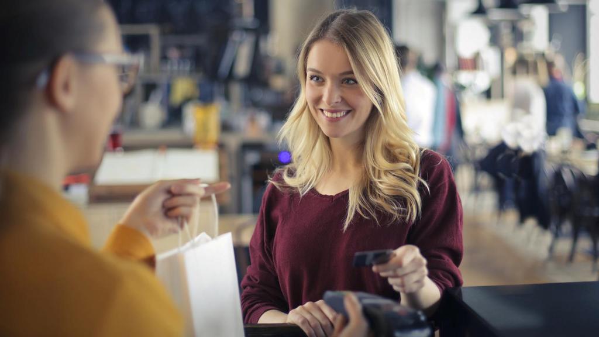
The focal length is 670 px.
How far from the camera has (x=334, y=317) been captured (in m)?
1.25

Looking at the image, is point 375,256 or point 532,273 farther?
point 532,273

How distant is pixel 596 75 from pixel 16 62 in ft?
35.5

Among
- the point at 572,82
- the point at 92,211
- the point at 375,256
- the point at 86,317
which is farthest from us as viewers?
the point at 572,82

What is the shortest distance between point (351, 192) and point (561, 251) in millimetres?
5201

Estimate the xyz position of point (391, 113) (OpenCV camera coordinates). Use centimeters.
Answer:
(25, -15, 179)

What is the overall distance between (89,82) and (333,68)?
973 millimetres

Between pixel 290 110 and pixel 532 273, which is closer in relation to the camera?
pixel 290 110

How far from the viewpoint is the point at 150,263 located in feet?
3.54

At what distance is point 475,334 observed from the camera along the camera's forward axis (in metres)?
1.20

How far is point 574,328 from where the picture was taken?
3.65 feet

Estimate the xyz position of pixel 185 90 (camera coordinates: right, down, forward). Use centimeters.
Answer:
(-165, -112, 963)

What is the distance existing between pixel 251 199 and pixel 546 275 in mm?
2499

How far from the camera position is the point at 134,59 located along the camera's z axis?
905mm

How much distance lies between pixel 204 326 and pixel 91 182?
9.93ft

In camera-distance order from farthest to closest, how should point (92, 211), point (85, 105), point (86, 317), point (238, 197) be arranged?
point (238, 197) → point (92, 211) → point (85, 105) → point (86, 317)

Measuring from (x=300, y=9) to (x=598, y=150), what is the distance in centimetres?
511

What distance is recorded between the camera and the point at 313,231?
171 cm

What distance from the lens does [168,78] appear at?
9.33m

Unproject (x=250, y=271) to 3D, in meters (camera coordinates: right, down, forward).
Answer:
(-0.14, 0.29, 1.86)

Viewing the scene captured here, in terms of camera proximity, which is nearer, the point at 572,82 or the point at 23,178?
the point at 23,178

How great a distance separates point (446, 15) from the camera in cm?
1459

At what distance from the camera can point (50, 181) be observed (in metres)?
0.78
